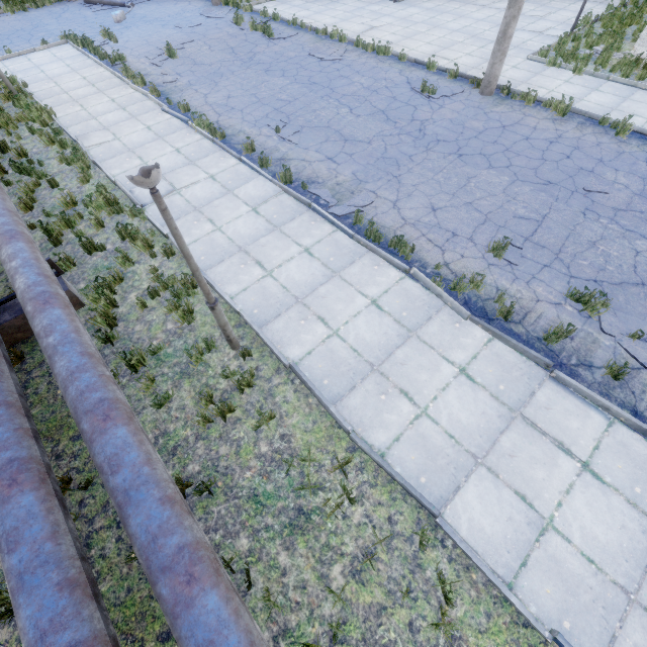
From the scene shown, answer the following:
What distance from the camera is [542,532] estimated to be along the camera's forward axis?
4.11 metres

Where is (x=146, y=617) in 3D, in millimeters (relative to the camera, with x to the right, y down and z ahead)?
(-2079, 3442, 3791)

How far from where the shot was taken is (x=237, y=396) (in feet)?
17.3

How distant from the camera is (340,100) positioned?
1116 cm

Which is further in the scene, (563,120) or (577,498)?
(563,120)

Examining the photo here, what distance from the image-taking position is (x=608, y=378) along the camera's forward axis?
521 cm

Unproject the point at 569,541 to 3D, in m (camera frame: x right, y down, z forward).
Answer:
(3.08, 2.72, 4.04)

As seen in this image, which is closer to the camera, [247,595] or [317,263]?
[247,595]

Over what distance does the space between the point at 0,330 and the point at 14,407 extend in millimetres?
2555

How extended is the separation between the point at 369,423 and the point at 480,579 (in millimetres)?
2221

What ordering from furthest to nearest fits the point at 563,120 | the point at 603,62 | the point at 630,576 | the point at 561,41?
the point at 561,41, the point at 603,62, the point at 563,120, the point at 630,576

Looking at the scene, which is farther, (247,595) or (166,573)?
(247,595)

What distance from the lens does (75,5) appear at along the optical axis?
1972 cm

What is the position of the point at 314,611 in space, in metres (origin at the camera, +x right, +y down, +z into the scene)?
(-0.10, 3.35, 3.77)

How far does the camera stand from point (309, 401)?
518cm

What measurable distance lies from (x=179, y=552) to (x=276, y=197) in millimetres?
7441

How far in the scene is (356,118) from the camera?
10391 mm

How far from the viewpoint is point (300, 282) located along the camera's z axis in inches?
260

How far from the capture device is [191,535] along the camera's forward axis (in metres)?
3.24

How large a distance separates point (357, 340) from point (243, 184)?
559 cm

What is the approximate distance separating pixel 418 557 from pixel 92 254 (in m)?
8.45

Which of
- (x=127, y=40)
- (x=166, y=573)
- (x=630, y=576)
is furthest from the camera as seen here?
(x=127, y=40)

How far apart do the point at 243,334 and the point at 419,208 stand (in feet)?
16.8
